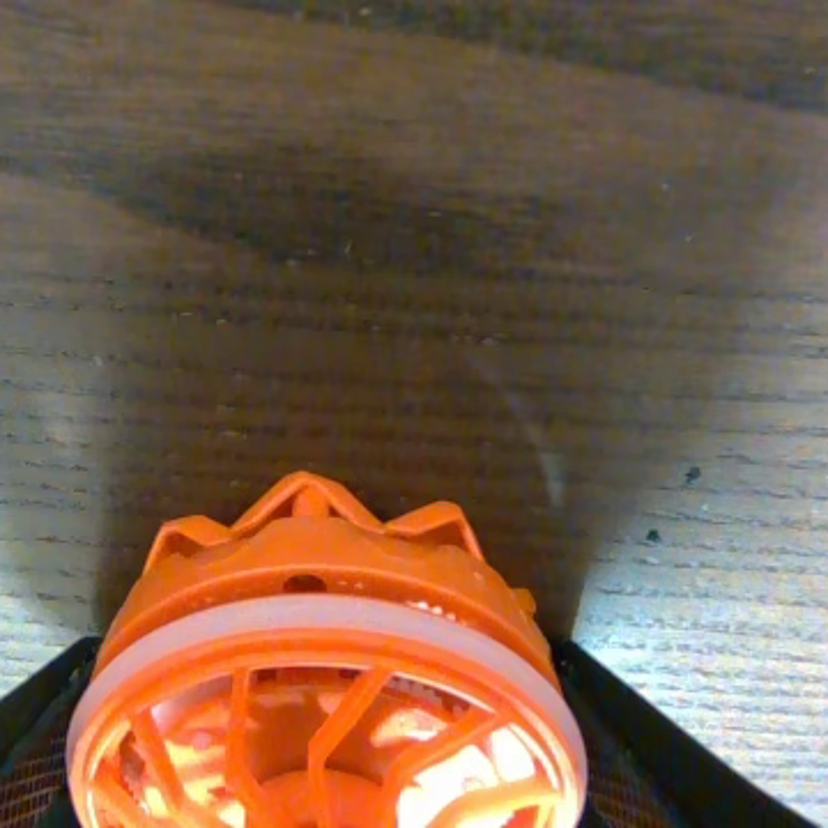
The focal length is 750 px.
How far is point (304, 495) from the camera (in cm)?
7.8
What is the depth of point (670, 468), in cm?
7.9
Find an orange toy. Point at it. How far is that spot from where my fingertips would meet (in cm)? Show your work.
Where the fingertips would meet: at (305, 679), depth ≈ 9.5 cm
Orange toy: at (320, 693), depth ≈ 6.9 cm
Forward = object depth - fingertip depth = 6.9 - 9.5 = -2.6 cm
Right of the fingertips ≈ 0.2 cm
Down from the fingertips ≈ -0.8 cm
Straight-line distance = √(forward² + right² + down²) = √((-2.6)² + 0.2² + (-0.8)²) = 2.7 cm
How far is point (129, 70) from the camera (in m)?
0.060
